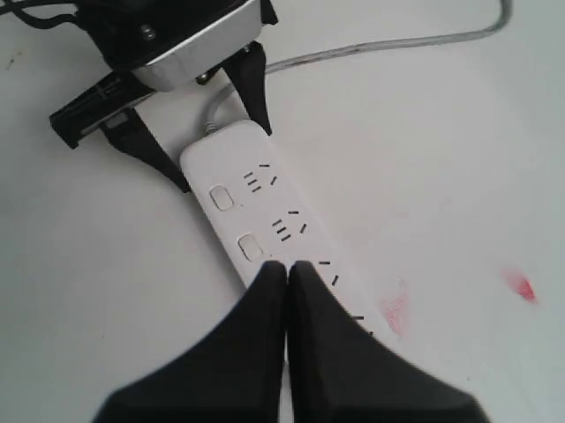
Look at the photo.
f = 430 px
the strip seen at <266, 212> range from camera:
309 millimeters
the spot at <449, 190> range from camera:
353 millimeters
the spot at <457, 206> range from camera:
349 millimeters
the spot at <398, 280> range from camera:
329 millimeters
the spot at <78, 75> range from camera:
376 millimeters
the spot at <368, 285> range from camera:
325 millimeters
